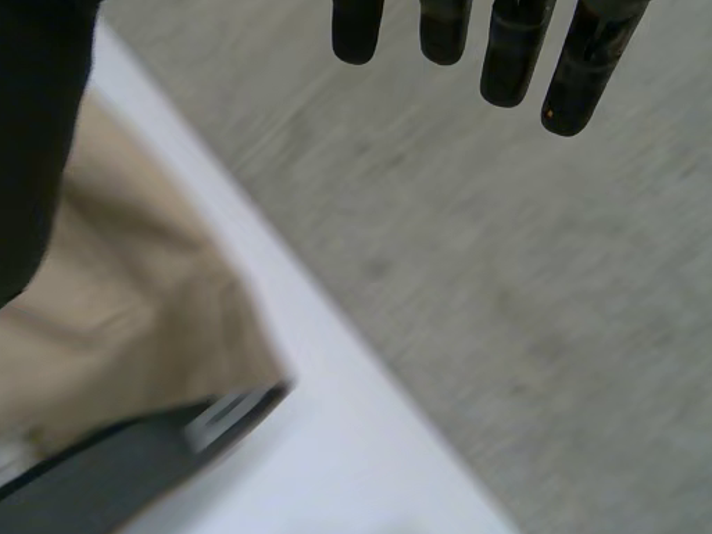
How do pixel 376,131 and pixel 675,144 compare, which is closer to the camera?

pixel 675,144

I'd like to know how much farther pixel 672,111 is than pixel 168,197 from where the camera is. Measure in cm. Just the number.

25.1

Can you tell how far pixel 183,21 is from the camera? Measure in cm. Just the number.

67.4

